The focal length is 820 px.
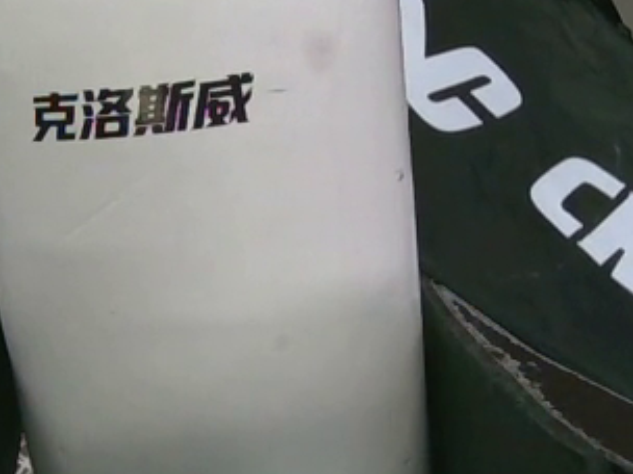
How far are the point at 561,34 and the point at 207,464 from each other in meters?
0.415

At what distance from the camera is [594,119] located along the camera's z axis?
458 millimetres

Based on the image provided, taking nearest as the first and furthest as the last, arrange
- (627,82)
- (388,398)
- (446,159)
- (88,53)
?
1. (88,53)
2. (388,398)
3. (446,159)
4. (627,82)

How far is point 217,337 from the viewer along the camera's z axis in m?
0.098

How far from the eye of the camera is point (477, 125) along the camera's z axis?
0.424m

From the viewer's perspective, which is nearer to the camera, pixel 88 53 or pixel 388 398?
pixel 88 53

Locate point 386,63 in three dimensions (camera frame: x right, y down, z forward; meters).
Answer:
(0.009, -0.023, 0.106)

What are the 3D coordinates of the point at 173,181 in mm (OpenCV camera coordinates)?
(-16, -6, 92)

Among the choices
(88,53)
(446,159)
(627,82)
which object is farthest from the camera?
(627,82)

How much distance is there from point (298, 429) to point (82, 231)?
3.6 cm

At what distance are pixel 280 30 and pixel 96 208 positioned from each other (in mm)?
30

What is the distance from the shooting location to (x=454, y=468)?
0.414 ft

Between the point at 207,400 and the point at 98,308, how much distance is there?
0.017m

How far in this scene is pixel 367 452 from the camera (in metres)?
0.110

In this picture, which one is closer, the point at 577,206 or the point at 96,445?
the point at 96,445

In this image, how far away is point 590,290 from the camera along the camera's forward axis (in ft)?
1.382

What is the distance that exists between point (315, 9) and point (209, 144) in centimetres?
2.0

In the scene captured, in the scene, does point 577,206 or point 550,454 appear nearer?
point 550,454

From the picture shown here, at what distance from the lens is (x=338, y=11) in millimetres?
96

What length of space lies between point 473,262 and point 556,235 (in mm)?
63

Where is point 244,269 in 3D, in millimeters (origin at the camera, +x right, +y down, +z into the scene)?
(-9, 4, 96)

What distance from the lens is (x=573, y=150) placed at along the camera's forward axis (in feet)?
1.469

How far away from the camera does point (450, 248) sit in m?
0.383
